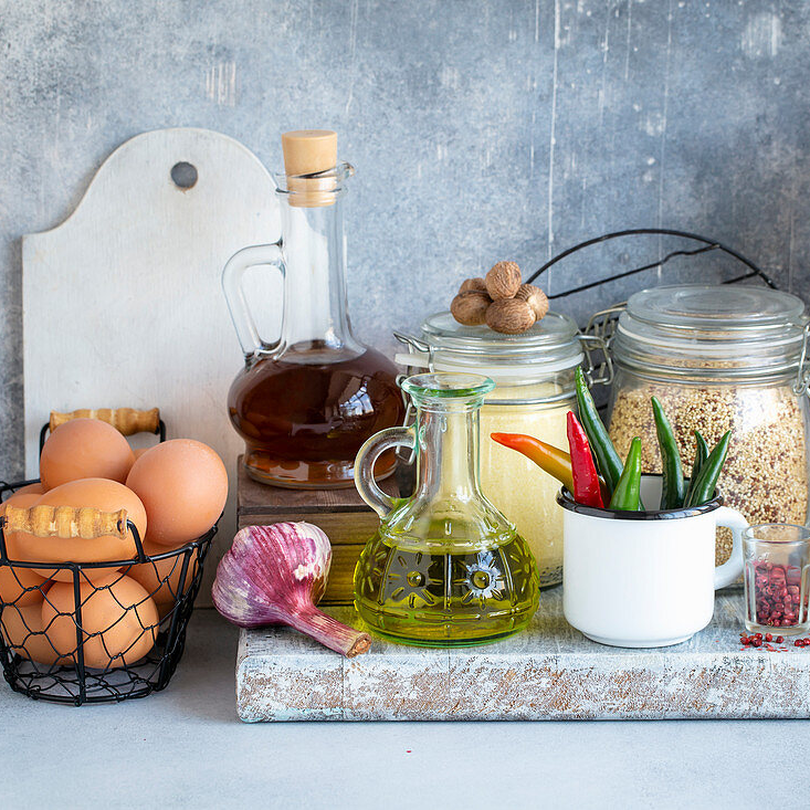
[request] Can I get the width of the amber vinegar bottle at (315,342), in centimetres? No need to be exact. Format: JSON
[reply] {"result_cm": 7}
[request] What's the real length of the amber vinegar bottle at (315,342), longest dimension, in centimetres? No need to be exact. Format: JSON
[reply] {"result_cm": 16}
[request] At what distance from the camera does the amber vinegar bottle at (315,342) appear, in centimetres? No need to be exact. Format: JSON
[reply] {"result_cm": 79}
